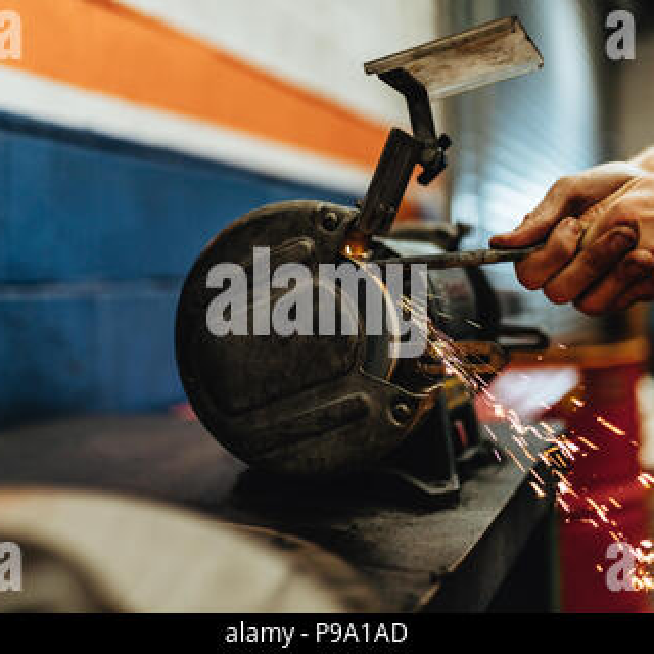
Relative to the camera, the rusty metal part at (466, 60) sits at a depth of 596 mm.
